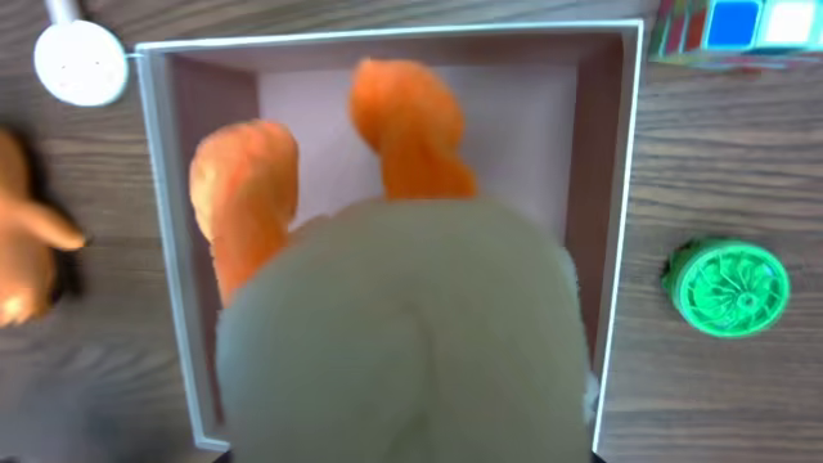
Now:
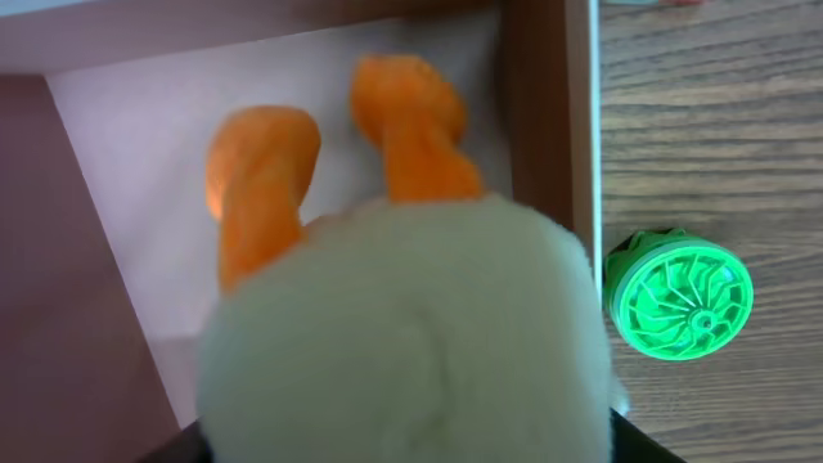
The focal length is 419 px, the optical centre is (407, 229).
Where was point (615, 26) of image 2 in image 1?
[695, 83]
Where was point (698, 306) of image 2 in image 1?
[743, 290]
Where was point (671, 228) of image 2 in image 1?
[726, 236]
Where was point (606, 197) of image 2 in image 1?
[676, 206]
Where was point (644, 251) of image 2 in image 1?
[702, 248]
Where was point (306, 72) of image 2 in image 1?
[466, 94]
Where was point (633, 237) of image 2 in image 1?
[694, 239]
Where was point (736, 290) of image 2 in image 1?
[774, 282]
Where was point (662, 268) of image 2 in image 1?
[716, 260]
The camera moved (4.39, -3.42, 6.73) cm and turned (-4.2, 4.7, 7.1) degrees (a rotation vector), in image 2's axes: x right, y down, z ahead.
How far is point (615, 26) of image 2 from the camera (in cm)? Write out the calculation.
Same point in image 1: (695, 83)
Lens distortion: small
With the camera's turn undone = (695, 83) rotated by (4.2, -4.7, -7.1) degrees = (634, 24)
Disparity in x = 634 - 615 = 19 px
Pixels from centre = 634 - 407 = 227 px
Depth = (focal length * move right - pixels from centre * move ahead) / disparity = (419 * 4.39 - 227 * 6.73) / 19 = (1839.41 - 1527.71) / 19 = 311.7 / 19 = 16.4 cm
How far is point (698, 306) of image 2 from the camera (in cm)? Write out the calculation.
Same point in image 1: (743, 290)
Lens distortion: small
With the camera's turn undone = (743, 290) rotated by (4.2, -4.7, -7.1) degrees = (691, 219)
Disparity in y = 219 - 306 = -87 px
Pixels from centre = 219 - 229 = -10 px
Depth = (focal length * move down - pixels from centre * move ahead) / disparity = (419 * (-3.42) - (-10) * 6.73) / (-87) = (-1432.98 - (-67.3)) / (-87) = -1365.68 / (-87) = 15.7 cm
